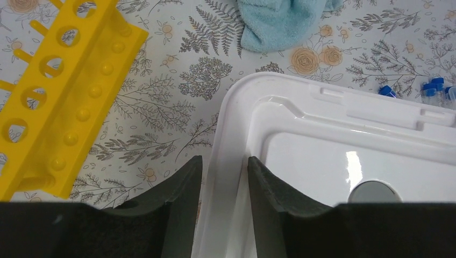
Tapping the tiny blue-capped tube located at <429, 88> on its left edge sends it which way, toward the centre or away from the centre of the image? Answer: away from the centre
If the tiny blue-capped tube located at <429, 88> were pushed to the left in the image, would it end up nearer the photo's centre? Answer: yes
